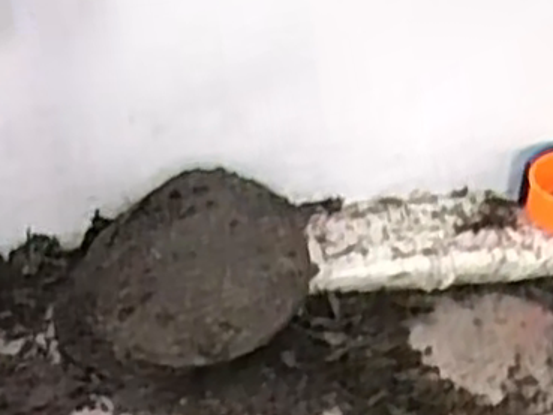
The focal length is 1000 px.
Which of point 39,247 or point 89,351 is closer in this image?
point 89,351

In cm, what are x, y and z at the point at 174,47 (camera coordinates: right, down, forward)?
(-12.9, -20.3, 127.1)

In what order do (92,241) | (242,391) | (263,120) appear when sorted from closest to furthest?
(242,391)
(92,241)
(263,120)

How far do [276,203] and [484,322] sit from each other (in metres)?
0.224

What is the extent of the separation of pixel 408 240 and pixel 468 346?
4.92 inches

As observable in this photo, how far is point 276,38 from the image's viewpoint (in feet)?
3.838

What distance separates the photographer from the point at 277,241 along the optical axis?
89.1cm

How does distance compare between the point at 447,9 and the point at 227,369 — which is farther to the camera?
the point at 447,9

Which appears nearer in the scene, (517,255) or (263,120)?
(517,255)

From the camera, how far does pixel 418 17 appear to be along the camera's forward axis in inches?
44.00

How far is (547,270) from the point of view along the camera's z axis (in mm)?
965

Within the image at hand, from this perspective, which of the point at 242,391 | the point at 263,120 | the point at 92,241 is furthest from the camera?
the point at 263,120

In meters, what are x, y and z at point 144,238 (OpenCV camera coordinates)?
(-0.121, 0.029, 0.915)

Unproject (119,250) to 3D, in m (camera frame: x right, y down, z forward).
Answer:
(-0.144, 0.040, 0.915)

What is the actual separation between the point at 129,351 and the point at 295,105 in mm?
336

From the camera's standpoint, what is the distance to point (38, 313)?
0.923 meters

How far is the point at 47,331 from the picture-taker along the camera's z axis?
90.7 centimetres

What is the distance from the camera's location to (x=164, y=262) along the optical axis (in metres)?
0.878

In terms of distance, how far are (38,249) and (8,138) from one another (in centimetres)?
13.3

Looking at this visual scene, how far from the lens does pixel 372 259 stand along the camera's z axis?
37.53 inches

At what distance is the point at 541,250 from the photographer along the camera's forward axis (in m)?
0.966

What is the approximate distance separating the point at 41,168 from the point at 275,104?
0.259 metres

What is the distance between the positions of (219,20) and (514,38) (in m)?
0.344
